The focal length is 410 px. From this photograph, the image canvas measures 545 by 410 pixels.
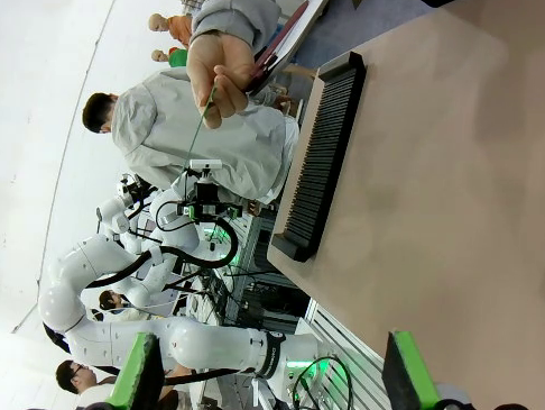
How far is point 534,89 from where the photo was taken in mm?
407

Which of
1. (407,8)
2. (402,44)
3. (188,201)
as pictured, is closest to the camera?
(402,44)

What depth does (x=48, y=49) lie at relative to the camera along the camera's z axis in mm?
4099

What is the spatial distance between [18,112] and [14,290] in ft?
7.446

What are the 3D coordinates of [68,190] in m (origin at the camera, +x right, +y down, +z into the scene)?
(-2.476, -0.198, 4.504)

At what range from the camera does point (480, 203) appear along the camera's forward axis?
18.32 inches

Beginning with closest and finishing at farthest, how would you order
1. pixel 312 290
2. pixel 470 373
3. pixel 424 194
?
1. pixel 470 373
2. pixel 424 194
3. pixel 312 290

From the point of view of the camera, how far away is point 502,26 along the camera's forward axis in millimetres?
471

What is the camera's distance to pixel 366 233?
0.709m

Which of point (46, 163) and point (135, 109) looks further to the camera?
point (46, 163)

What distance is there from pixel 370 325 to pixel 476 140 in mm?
326

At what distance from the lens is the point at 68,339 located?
0.838 m

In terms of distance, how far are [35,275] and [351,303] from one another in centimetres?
504.5

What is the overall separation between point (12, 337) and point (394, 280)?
4.432m

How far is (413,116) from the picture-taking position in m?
0.651

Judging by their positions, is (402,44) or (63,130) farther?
(63,130)

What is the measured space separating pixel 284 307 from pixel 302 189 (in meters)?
1.774

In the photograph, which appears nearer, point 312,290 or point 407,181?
point 407,181

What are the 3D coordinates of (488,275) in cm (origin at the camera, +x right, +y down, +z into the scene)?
(25.3, 8.0, 42.2)

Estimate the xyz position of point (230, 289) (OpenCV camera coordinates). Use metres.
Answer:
(-0.226, 0.452, 2.136)

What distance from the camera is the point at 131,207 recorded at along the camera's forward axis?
6.047 ft

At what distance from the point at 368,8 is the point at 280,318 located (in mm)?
2553

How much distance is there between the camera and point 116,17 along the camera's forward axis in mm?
4321
